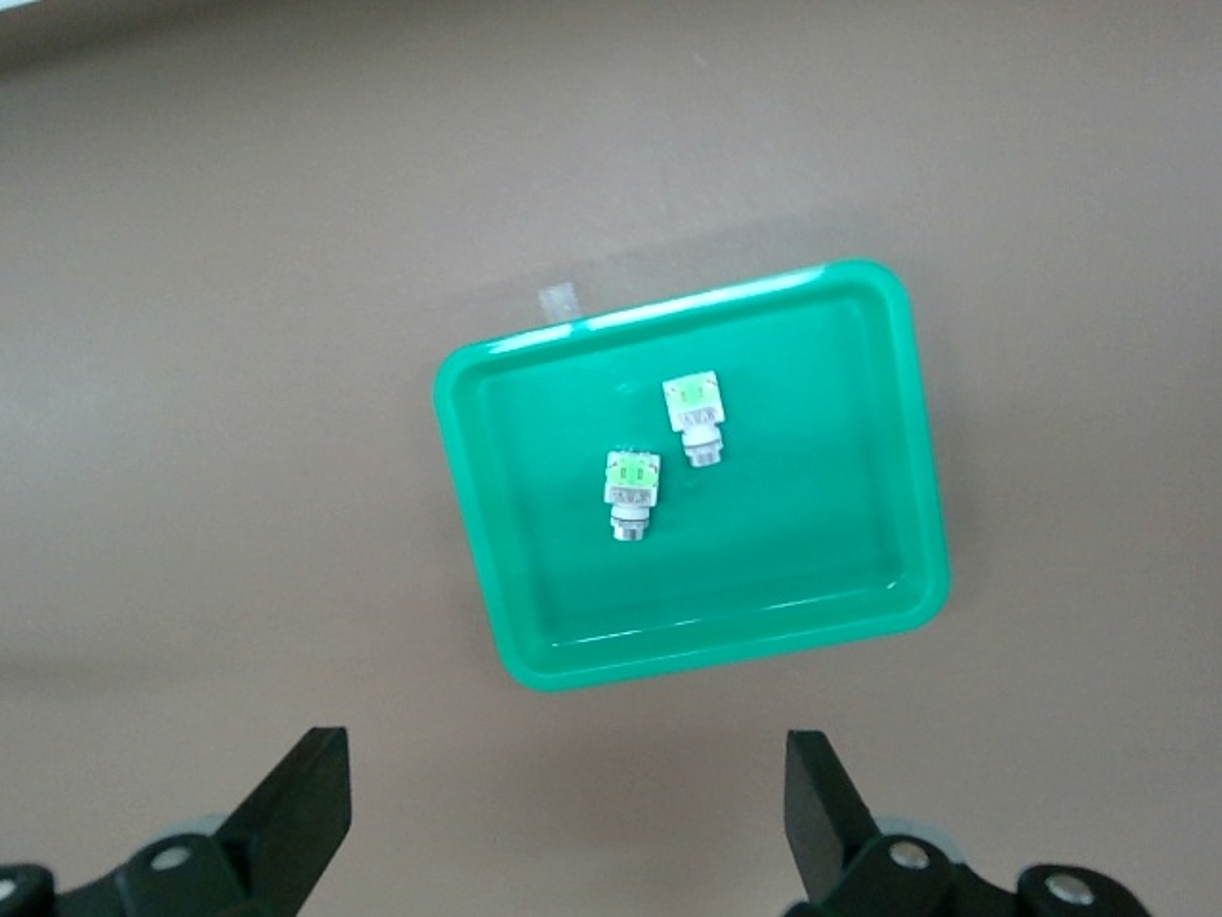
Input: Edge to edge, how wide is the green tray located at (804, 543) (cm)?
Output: 32.7 cm
